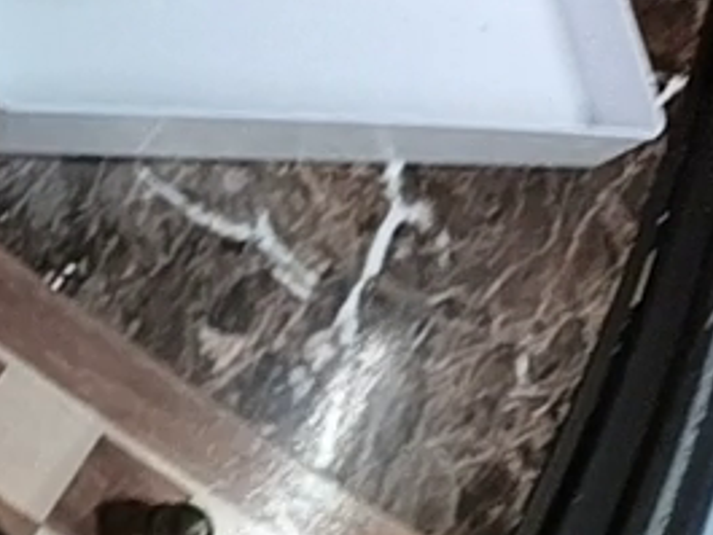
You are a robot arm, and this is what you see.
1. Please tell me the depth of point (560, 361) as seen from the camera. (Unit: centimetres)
About 35.0 centimetres.
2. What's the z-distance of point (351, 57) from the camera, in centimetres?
About 33.7 centimetres.
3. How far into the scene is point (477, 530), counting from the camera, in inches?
About 12.3 inches.
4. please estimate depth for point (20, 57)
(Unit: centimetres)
About 27.2 centimetres.
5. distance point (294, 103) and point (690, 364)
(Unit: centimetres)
About 20.5 centimetres.
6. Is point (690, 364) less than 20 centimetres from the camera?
No.
